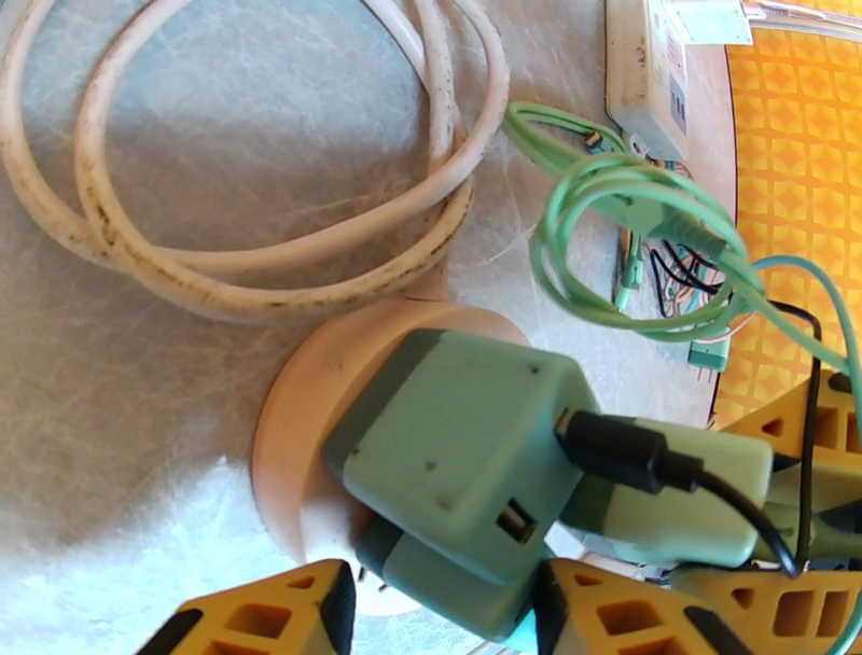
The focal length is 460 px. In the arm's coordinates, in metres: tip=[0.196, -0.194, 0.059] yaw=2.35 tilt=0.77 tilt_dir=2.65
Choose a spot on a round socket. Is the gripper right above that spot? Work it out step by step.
Round socket: pixel (296, 432)
Going straight down, the gripper lands at: (446, 568)
Offset right in the picture ≈ -0.014 m
Offset up in the picture ≈ 0.025 m
Picture right, in the arm's axes = (cos(yaw), sin(yaw)) = (cos(2.35), sin(2.35)) = (-0.703, 0.711)
Picture up, in the arm's axes = (-sin(yaw), cos(yaw)) = (-0.711, -0.703)
Move = offset right × picture right + offset up × picture up = -0.014 × (-0.703, 0.711) + 0.025 × (-0.711, -0.703) = (-0.008, -0.028) m
Target = tip + move = (0.196, -0.194) + (-0.008, -0.028) = (0.188, -0.222) m
Distance to move = √((-0.008)² + (-0.028)²) = 0.029 m
Lined up (within 0.02 m)? 0.029 ≥ 0.02, so no
